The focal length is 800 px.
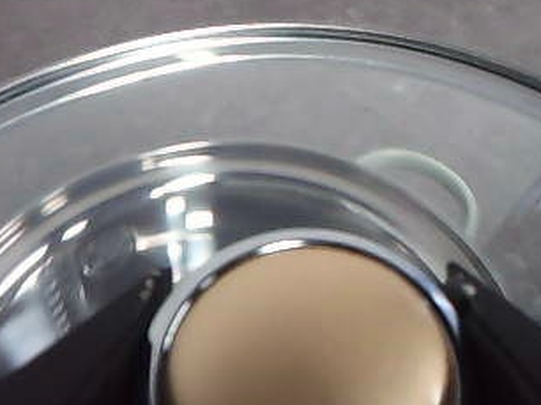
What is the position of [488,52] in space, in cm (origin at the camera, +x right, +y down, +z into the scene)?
(17.9, -12.3, 64.4)

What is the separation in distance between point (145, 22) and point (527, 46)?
319 mm

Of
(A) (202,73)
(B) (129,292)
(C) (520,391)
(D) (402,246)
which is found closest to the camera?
(C) (520,391)

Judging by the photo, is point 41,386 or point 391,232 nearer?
point 41,386

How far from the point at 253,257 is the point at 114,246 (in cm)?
8.3

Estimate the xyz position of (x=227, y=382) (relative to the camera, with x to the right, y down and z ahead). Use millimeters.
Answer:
(-5, 22, 99)

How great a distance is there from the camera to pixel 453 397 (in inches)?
3.96

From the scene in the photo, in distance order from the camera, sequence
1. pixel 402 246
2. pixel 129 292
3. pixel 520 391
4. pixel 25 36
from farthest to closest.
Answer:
1. pixel 25 36
2. pixel 402 246
3. pixel 129 292
4. pixel 520 391

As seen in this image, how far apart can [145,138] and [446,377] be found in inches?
4.51

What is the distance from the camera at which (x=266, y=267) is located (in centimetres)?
10.8

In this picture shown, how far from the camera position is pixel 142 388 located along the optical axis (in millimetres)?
111

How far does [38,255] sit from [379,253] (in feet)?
0.335

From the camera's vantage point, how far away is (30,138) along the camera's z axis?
7.63 inches

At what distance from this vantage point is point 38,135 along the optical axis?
0.638ft

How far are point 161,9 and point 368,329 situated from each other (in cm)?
61.4

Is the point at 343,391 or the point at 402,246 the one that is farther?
the point at 402,246

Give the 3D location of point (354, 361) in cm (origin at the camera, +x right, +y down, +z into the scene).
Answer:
(1.0, 1.9, 10.0)

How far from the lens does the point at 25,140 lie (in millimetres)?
194

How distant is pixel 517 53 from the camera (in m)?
0.642

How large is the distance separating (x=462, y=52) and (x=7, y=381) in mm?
147

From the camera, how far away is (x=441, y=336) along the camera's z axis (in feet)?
0.342

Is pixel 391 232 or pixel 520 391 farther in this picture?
pixel 391 232

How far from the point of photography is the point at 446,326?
10.8cm
